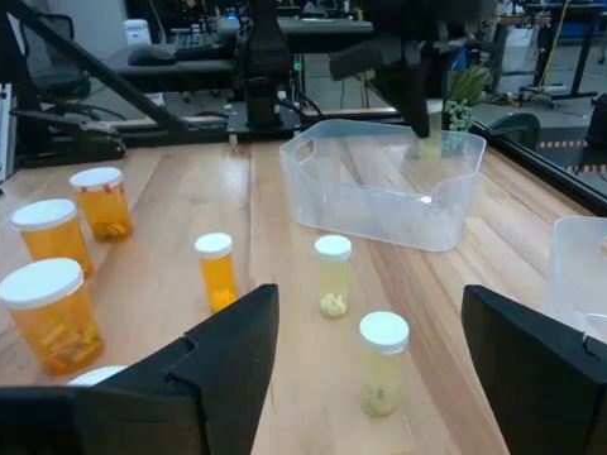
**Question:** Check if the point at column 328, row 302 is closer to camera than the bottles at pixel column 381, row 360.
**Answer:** no

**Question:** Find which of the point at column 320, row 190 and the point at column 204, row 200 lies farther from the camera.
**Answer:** the point at column 204, row 200

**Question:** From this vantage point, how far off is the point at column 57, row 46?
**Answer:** roughly 64.2 cm

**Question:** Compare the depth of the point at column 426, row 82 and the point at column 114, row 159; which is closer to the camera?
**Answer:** the point at column 426, row 82

